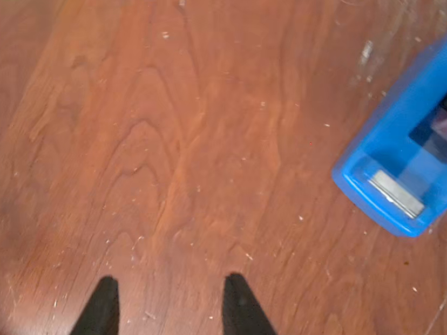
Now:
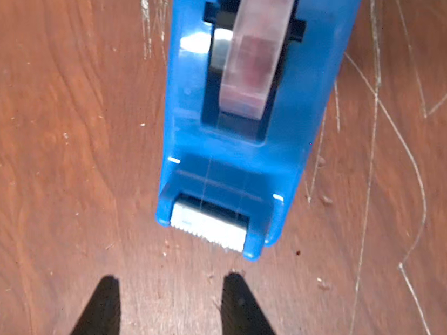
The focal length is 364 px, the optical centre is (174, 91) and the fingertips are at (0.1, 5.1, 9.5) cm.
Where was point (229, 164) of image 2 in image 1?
[412, 168]
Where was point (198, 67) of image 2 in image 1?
[430, 99]
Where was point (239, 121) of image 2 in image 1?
[437, 144]
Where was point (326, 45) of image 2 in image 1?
out of view
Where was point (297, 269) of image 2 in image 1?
[400, 274]
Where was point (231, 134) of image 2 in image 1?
[425, 151]
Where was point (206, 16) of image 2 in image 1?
out of view
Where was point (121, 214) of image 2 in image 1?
[279, 175]
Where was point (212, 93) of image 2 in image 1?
[429, 119]
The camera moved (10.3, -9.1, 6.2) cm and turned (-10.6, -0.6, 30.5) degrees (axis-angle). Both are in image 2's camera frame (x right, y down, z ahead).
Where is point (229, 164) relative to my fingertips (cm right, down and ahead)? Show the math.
In image 1: (412, 168)
Lens distortion: small
Without the rotation = (412, 168) rotated by (10.6, 0.6, -30.5) degrees = (408, -31)
Disparity in y = -31 - 164 = -195 px
Pixels from centre = -31 - 91 = -122 px
Depth = (focal length * move down - pixels from centre * move ahead) / disparity = (364 * (-9.1) - (-122) * 6.2) / (-195) = (-3312.4 - (-756.4)) / (-195) = -2556 / (-195) = 13.1 cm
Right of the camera = (x - centre x) * depth / focal length = (229 - 174) * 13.1 / 364 = 2.0 cm
Down from the camera = (y - centre y) * depth / focal length = (164 - 91) * 13.1 / 364 = 2.6 cm
Offset = (right, down, depth) - fingertips = (2.0, 2.6, 13.1) - (0.1, 5.1, 9.5) = (1.9, -2.5, 3.6) cm
Between the fingers? no
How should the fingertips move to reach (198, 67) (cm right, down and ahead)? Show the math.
In image 1: (430, 99)
Lens distortion: small
Without the rotation = (430, 99) rotated by (10.6, 0.6, -30.5) degrees = (397, -107)
Disparity in x = 397 - 198 = 199 px
Pixels from centre = 397 - 174 = 223 px
Depth = (focal length * move right - pixels from centre * move ahead) / disparity = (364 * 10.3 - 223 * 6.2) / 199 = (3749.2 - 1382.6) / 199 = 2366.6 / 199 = 11.9 cm
Right of the camera = (x - centre x) * depth / focal length = (198 - 174) * 11.9 / 364 = 0.8 cm
Down from the camera = (y - centre y) * depth / focal length = (67 - 91) * 11.9 / 364 = -0.8 cm
Offset = (right, down, depth) - fingertips = (0.8, -0.8, 11.9) - (0.1, 5.1, 9.5) = (0.7, -5.9, 2.4) cm
Between the fingers? no
